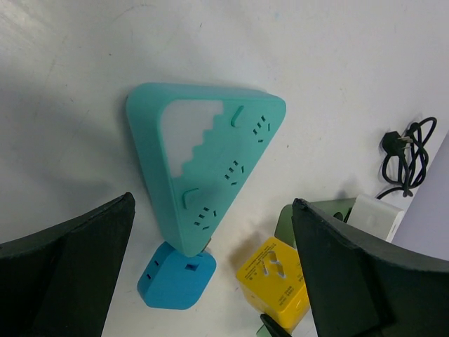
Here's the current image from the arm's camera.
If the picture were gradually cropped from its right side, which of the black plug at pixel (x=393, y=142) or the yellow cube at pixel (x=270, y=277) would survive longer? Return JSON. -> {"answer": "the yellow cube"}
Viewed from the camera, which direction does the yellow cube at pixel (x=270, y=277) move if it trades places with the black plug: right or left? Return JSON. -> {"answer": "right"}
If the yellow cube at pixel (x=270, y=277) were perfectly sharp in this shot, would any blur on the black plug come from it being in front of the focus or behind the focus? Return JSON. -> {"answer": "behind the focus"}
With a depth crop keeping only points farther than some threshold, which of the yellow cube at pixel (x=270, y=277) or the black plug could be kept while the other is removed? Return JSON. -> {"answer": "the black plug"}
